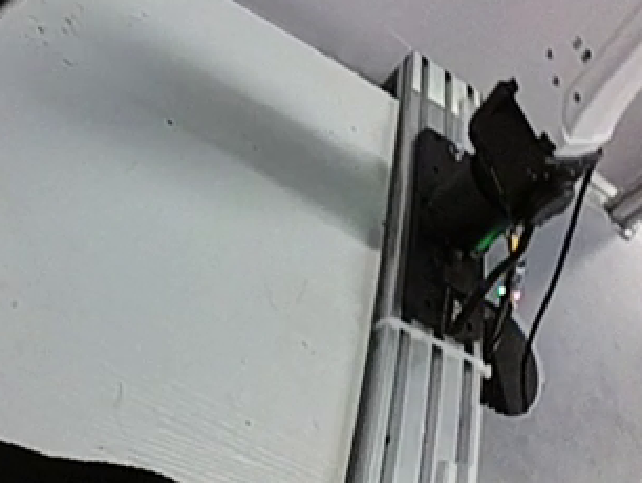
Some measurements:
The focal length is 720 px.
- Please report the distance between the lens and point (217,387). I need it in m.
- approx. 0.406 metres
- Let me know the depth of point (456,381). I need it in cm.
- approx. 49.9 centimetres
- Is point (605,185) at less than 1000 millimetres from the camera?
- yes
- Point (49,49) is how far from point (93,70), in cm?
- approx. 3.5 centimetres
